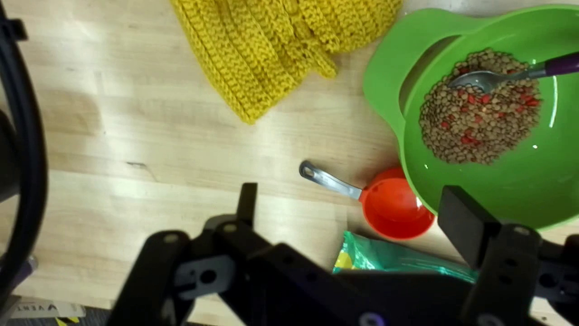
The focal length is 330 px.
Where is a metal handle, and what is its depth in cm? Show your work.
Position in the image: (310, 172)
Edges: (300, 166), (358, 197)
Apparent span = √((358 − 300)² + (197 − 166)²) = 66 px
Actual span ≈ 7.5 cm
Depth = focal length × actual span / apparent span = 330 × 7.5 / 66 = 37.5 cm
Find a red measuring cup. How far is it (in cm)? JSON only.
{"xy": [396, 215], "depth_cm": 37.5}
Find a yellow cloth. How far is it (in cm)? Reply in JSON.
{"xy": [262, 40], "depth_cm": 29.8}
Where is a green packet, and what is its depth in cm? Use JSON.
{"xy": [367, 254], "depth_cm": 37.2}
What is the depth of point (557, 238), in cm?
38.7
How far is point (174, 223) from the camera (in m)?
0.435
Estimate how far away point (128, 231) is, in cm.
44.8
